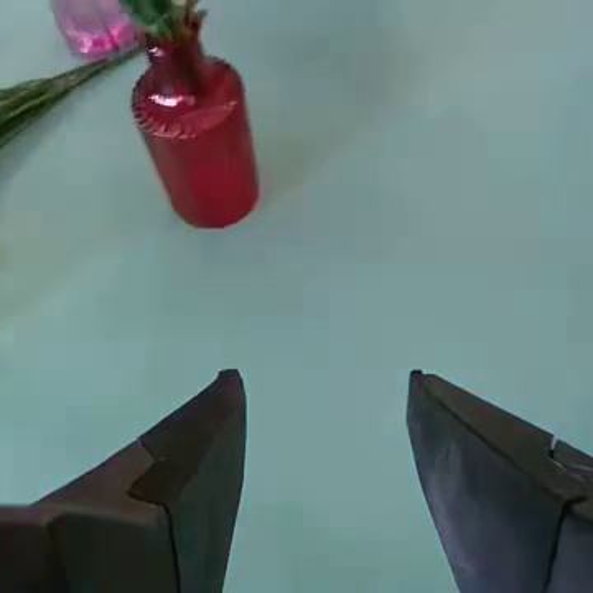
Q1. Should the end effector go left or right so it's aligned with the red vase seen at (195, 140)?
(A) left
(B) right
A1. (A)

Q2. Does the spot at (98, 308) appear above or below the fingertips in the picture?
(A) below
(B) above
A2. (B)

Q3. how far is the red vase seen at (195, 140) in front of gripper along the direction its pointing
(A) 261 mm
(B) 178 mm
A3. (B)

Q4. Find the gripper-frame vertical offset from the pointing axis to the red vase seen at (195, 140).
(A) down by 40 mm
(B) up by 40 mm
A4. (B)

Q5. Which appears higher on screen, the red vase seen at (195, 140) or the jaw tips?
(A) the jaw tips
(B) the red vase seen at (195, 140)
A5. (B)

